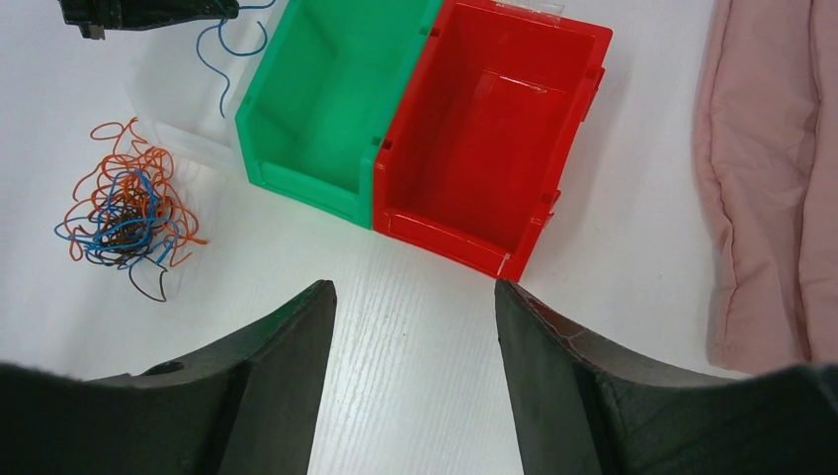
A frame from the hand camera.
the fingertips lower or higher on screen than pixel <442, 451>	higher
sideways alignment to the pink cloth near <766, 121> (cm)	25.7 to the right
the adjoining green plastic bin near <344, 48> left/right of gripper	left
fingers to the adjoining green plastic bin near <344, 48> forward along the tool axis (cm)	30.8
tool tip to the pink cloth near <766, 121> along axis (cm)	18.1
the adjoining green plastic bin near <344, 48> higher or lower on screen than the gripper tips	higher
